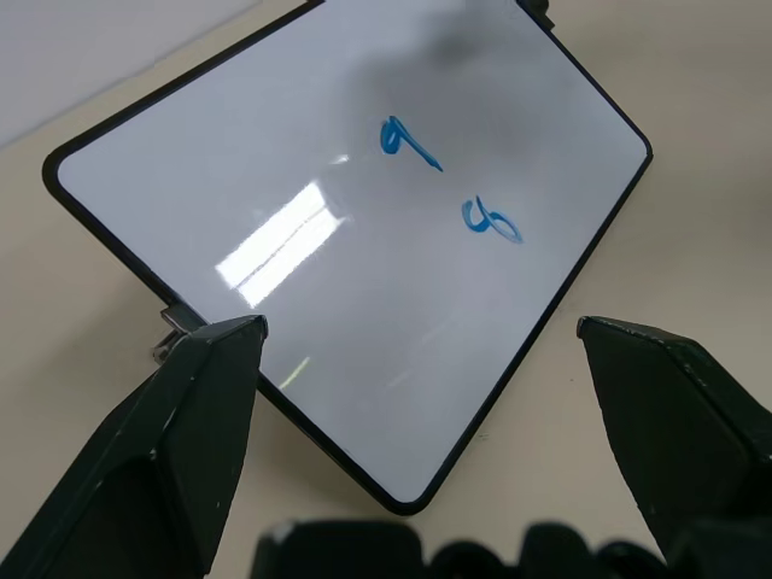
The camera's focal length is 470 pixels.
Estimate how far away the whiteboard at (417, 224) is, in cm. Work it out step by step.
True span ≈ 18.2 cm
Edges: (233, 49), (534, 335)
Span in pixels = √((534 - 233)² + (335 - 49)²) = 415 px
Distance from the camera = focal length · true span / span in pixels = 470 · 18.2 / 415 = 20.6 cm
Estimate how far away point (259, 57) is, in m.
0.20
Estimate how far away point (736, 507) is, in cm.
6.1
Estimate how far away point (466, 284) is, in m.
0.21
